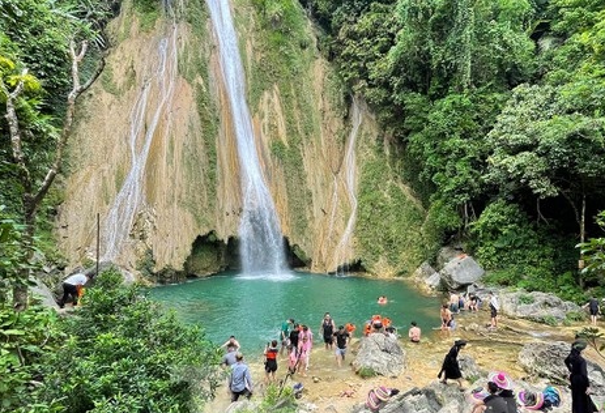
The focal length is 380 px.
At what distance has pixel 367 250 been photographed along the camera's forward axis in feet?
69.1

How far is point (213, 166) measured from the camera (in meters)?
21.0

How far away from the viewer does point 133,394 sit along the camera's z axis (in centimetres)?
360

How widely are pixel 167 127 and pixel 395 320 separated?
1497 cm

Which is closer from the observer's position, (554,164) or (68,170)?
(554,164)

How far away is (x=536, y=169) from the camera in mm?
12860

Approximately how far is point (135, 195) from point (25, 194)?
15380mm

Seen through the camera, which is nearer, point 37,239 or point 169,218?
point 37,239

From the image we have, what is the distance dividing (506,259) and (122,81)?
20.7 m

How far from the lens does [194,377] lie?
4.23 m

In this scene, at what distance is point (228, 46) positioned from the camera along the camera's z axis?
2387 centimetres

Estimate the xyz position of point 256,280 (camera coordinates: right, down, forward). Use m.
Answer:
(-2.03, 3.42, 18.53)

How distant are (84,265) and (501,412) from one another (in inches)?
636

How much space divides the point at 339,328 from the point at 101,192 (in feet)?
43.9

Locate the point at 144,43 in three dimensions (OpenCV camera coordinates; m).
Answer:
(-8.57, -9.03, 21.56)

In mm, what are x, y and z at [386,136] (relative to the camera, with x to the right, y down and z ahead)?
(5425, -4500, 23540)

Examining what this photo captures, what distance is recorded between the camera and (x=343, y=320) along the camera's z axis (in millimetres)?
12680

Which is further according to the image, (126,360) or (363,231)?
(363,231)

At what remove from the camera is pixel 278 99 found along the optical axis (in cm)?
2416

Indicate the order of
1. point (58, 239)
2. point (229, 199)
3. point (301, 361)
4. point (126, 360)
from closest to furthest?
point (126, 360) < point (301, 361) < point (58, 239) < point (229, 199)

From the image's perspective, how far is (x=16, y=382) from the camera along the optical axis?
3.20m

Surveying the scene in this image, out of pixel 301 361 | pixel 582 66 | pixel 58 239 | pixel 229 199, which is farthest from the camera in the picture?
pixel 229 199

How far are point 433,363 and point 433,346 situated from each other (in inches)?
50.4
